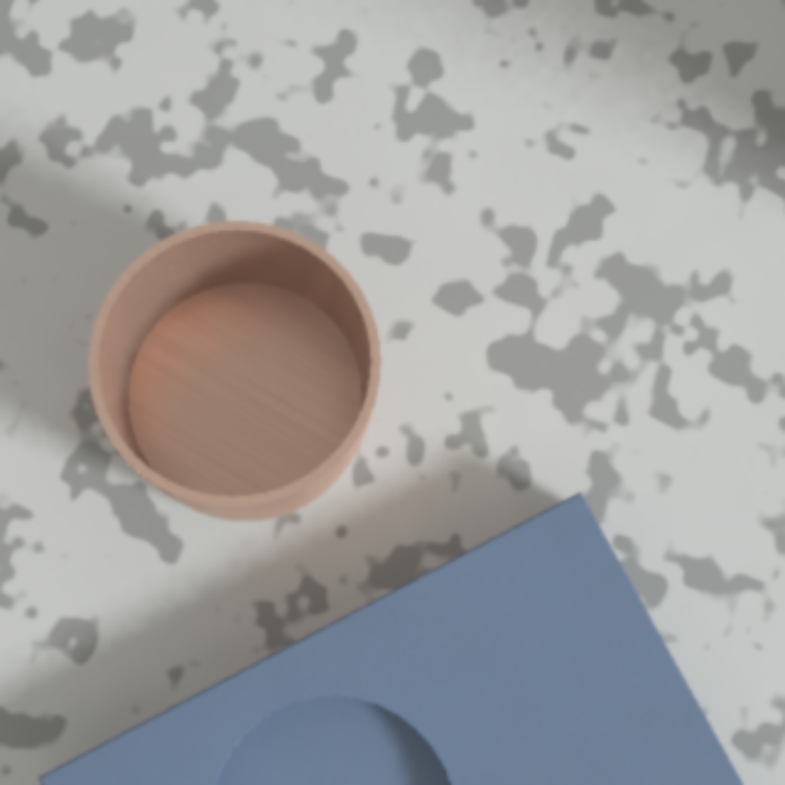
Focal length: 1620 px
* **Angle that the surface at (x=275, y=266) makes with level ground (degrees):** 87°
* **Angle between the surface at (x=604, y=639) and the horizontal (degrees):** 0°
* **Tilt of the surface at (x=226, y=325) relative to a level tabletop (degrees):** 0°
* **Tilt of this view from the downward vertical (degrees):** 11°
